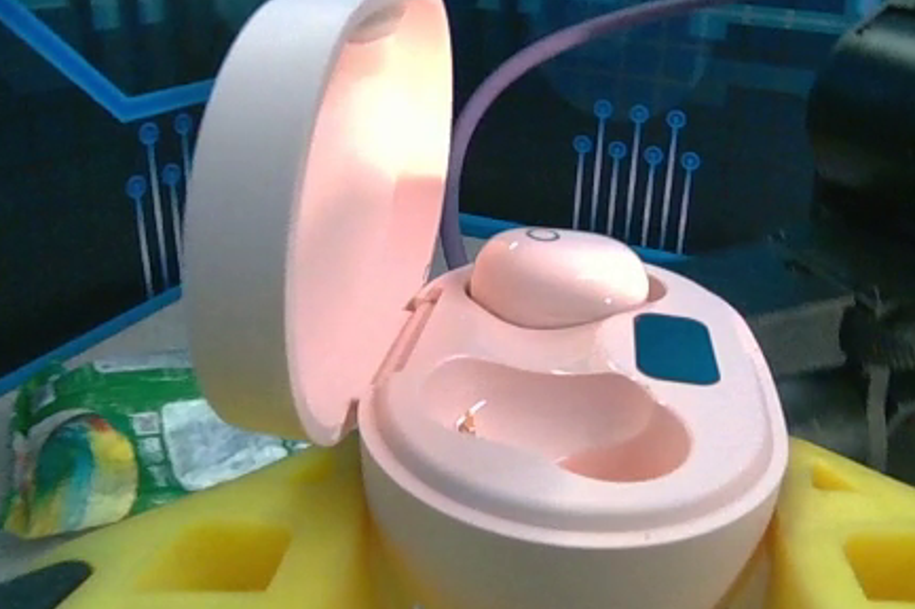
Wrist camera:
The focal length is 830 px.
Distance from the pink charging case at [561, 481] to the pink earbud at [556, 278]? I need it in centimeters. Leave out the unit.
3.1
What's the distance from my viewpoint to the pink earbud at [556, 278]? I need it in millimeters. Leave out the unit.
90
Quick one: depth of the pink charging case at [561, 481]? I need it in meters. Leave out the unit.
0.062
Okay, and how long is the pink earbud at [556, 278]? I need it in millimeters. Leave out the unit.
20
